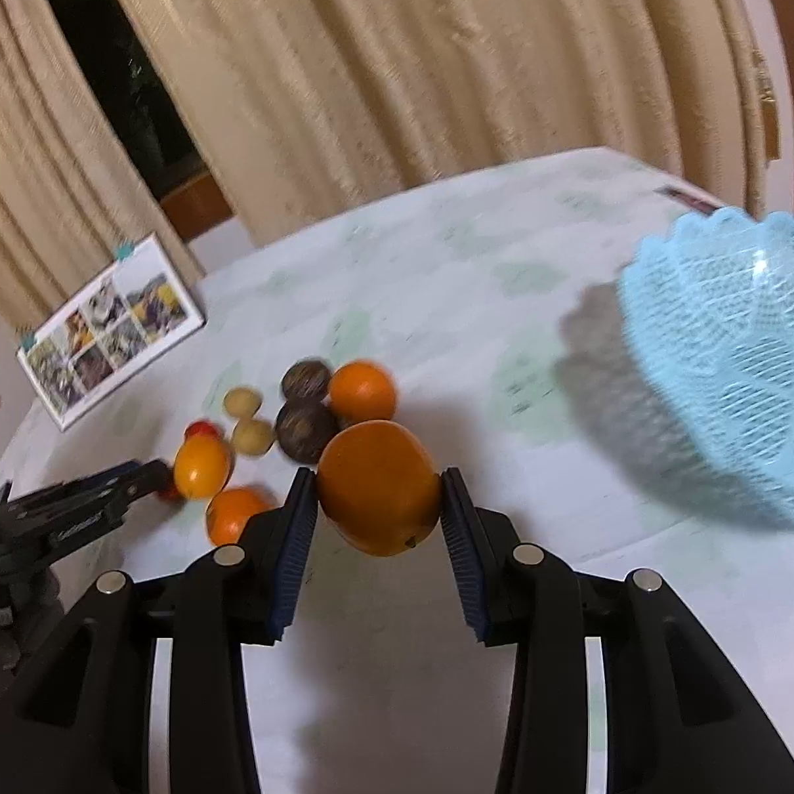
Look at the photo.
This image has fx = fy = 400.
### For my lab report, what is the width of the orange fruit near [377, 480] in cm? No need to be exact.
Roughly 3 cm.

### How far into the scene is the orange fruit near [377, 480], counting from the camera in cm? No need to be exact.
Roughly 11 cm.

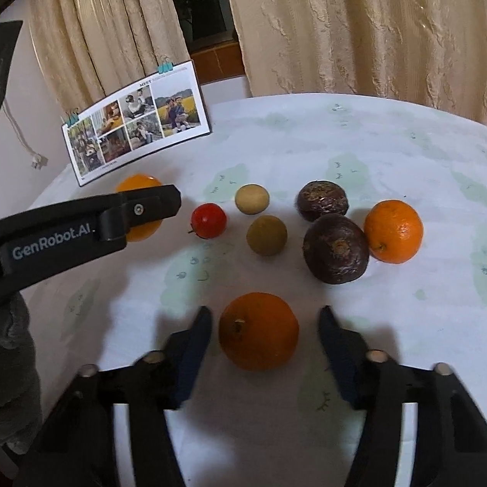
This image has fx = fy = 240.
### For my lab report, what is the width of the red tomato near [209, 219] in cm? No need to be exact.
Roughly 3 cm.

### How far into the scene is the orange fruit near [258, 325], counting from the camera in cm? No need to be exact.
Roughly 10 cm.

